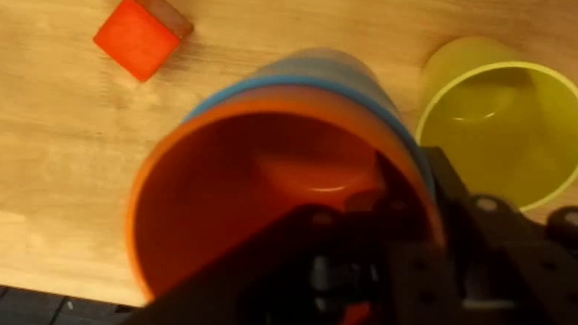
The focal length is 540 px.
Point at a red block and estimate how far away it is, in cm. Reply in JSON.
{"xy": [140, 34], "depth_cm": 29.8}
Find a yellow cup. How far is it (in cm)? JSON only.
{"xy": [505, 118], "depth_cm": 31.4}
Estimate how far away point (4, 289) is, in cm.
149.6
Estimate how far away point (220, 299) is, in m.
0.09
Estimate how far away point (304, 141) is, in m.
0.20
